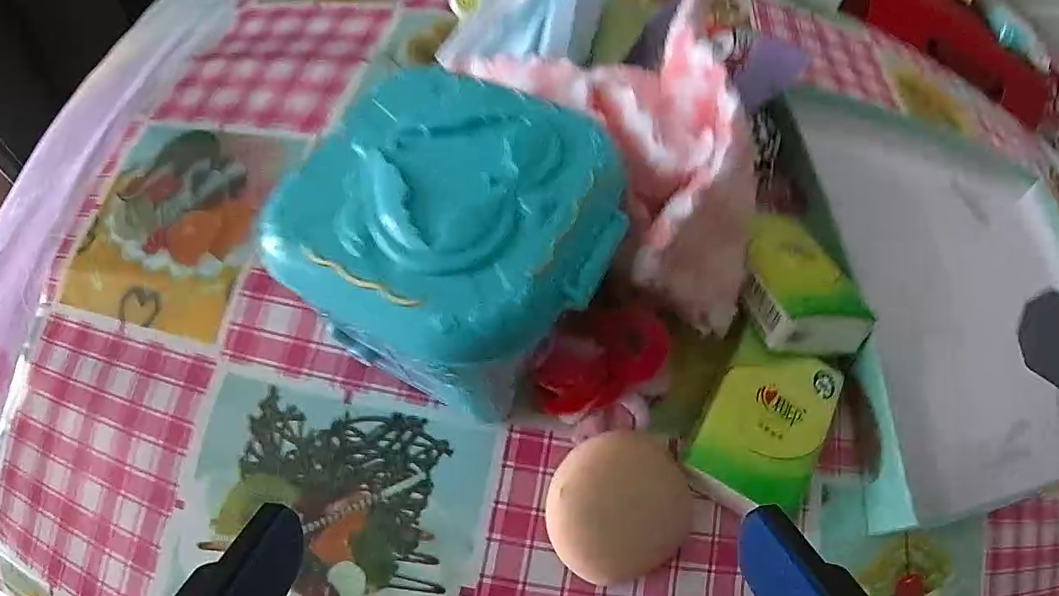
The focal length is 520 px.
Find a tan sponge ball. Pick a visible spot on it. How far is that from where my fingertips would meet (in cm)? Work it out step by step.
Where the fingertips would meet: at (516, 496), depth ~ 13.1 cm
Tan sponge ball: at (619, 509), depth ~ 16.5 cm
Forward = object depth - fingertip depth = 16.5 - 13.1 = 3.4 cm
Right of the fingertips ~ 3.4 cm
Down from the fingertips ~ 1.4 cm
Total distance = sqrt(forward**2 + right**2 + down**2) = sqrt(3.4**2 + 3.4**2 + 1.4**2) = 5.0 cm
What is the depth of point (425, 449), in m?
0.190
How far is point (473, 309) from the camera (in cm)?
11.8
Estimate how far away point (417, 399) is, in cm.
19.7
